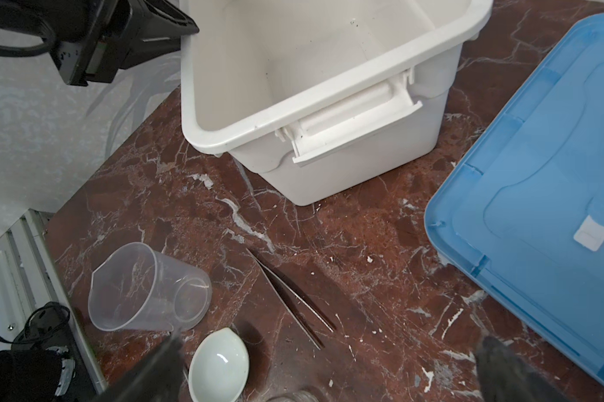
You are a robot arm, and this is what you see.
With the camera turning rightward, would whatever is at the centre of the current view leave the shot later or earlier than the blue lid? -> Earlier.
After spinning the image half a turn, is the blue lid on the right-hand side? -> No.
